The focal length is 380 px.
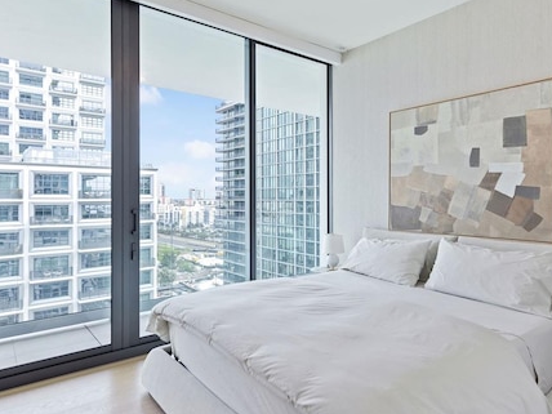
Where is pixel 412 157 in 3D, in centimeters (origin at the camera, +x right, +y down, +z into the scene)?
(122, -44, 322)

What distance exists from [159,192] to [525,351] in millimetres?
2731

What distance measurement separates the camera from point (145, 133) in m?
3.12

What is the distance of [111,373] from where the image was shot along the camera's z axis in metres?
2.78

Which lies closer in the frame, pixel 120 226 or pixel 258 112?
pixel 120 226

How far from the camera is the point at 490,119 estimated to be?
2.62 metres

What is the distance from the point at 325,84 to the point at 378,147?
1.11m

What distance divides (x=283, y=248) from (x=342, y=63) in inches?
82.5

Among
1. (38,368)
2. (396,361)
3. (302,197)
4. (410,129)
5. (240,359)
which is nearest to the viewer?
(396,361)

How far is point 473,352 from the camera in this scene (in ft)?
4.49

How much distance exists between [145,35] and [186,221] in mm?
1544

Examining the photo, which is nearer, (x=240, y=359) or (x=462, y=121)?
(x=240, y=359)

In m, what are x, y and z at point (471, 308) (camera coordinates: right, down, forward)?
(1.13, 0.58, 2.07)

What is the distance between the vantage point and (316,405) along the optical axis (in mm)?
1151

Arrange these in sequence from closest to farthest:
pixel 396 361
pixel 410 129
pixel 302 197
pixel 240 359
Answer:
pixel 396 361, pixel 240 359, pixel 410 129, pixel 302 197

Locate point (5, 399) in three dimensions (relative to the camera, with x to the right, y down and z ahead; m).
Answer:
(-1.60, 1.15, 2.51)

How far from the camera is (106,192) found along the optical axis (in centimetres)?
297

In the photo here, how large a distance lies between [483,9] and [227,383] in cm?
306

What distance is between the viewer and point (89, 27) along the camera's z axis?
292 centimetres

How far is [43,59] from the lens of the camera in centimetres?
278

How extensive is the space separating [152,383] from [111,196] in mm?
1379

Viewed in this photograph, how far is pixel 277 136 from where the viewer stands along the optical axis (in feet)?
12.8

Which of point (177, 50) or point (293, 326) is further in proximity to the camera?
point (177, 50)
